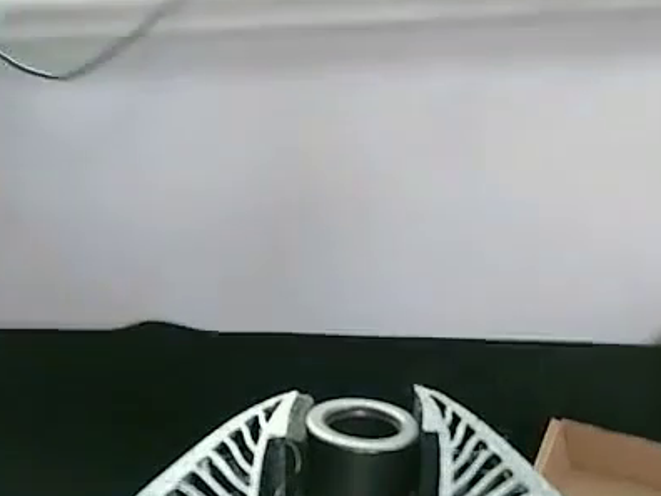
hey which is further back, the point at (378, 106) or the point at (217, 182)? point at (217, 182)
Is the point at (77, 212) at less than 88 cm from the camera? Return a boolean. True
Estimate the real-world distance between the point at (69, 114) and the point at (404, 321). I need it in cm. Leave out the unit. 25.0
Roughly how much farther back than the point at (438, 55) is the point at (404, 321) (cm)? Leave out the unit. 14.4
